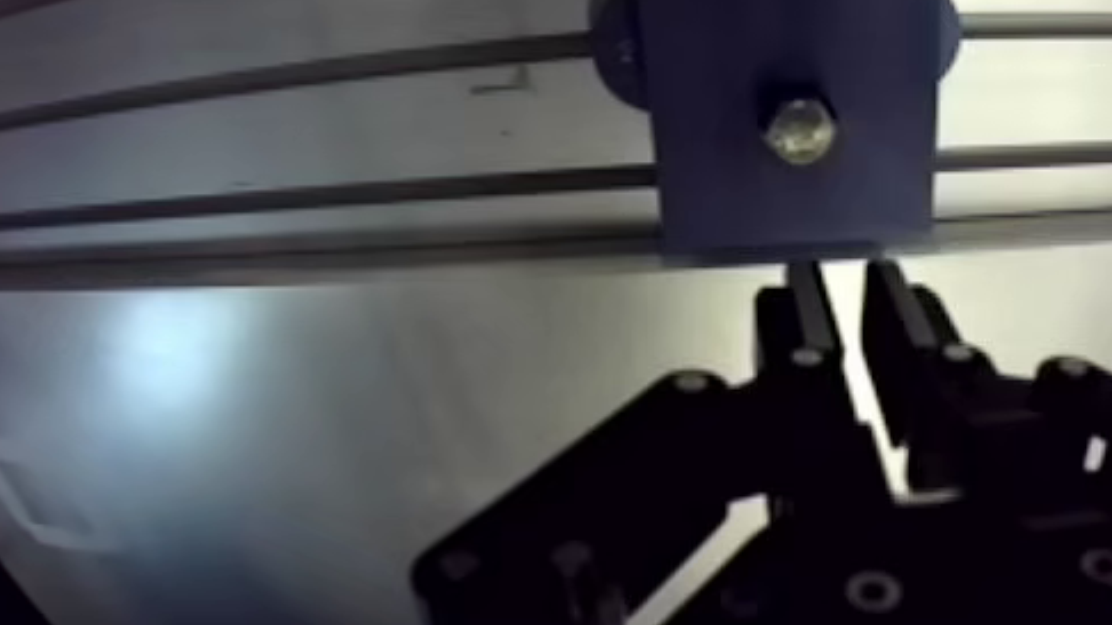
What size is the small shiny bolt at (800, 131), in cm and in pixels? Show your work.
Real span ~ 1.6 cm
Endpoints: (777, 155), (824, 108)
Span in pixels = sqrt((824 - 777)**2 + (155 - 108)**2) = 66 px
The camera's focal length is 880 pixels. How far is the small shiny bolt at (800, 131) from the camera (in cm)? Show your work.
Depth = focal length * real span / span in pixels = 880 * 1.6 / 66 = 21.3 cm
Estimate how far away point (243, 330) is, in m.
0.335
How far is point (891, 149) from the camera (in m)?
0.222
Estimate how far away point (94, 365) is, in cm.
35.1
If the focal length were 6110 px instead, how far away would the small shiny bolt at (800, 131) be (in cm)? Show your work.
Depth = focal length * real span / span in pixels = 6110 * 1.6 / 66 = 148.1 cm
